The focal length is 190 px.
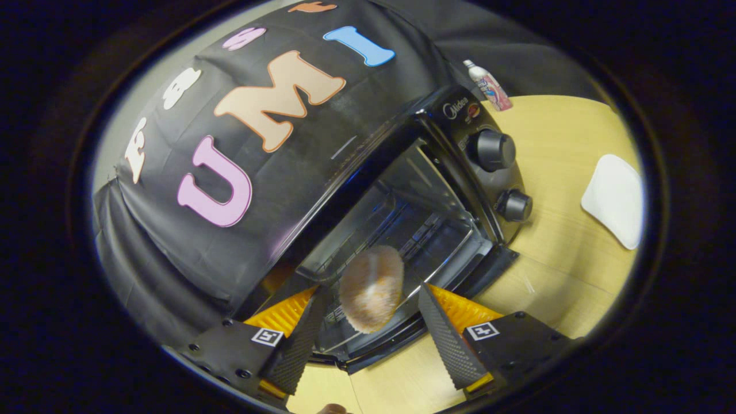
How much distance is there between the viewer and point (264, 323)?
73 mm

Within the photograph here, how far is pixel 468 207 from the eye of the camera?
0.147 metres

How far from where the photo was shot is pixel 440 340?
79 millimetres

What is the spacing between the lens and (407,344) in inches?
6.78

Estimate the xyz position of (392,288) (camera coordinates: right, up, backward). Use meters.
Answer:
(0.015, -0.064, -0.131)

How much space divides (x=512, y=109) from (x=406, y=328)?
602 mm

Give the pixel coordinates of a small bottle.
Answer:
(489, 85)

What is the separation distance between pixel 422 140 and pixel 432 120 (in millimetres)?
17

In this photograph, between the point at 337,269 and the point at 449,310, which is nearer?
the point at 449,310

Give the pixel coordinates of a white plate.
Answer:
(614, 199)

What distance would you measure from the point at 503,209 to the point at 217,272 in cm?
93.8

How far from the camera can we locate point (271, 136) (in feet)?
1.553

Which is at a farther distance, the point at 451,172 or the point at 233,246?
the point at 233,246

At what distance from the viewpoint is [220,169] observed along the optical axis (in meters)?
0.452

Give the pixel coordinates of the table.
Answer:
[563,259]

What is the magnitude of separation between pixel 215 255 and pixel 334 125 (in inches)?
28.51

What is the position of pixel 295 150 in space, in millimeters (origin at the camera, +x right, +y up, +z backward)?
(-237, 225, -520)

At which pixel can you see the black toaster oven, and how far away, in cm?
(460, 115), 9.9 cm

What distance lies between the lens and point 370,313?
12.5 centimetres

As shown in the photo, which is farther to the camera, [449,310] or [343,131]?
[343,131]

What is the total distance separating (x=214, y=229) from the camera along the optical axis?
0.514 metres
